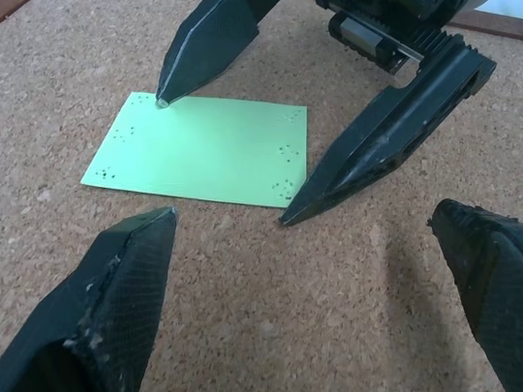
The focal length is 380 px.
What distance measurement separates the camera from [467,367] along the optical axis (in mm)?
101

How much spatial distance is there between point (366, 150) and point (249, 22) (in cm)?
8.5

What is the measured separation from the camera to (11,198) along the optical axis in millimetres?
128

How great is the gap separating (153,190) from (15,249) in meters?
0.044

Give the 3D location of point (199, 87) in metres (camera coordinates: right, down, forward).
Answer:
(-0.026, -0.046, 0.162)

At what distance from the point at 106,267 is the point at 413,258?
9.1cm

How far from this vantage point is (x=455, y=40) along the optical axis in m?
0.113

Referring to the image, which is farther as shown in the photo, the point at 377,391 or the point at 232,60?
the point at 232,60

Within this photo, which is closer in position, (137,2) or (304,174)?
(304,174)

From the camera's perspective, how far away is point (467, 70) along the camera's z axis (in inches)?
4.34

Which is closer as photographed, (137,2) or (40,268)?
(40,268)

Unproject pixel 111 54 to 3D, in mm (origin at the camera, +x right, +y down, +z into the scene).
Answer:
(-68, -64, 173)

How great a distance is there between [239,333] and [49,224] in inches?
2.74

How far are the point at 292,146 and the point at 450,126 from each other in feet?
0.224

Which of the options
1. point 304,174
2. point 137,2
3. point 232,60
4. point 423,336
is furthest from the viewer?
point 137,2

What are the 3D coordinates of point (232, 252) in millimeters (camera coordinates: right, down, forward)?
(-9, 17, 119)

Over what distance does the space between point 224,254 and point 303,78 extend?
0.091 m

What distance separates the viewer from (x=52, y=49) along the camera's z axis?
17.4 cm

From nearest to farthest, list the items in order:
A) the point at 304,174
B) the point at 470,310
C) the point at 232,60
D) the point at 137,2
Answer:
the point at 470,310
the point at 304,174
the point at 232,60
the point at 137,2

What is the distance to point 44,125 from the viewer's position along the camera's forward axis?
0.481ft

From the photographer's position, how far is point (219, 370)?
0.100 metres

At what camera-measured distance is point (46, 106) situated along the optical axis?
0.499ft

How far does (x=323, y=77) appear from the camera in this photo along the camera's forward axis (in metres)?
0.170
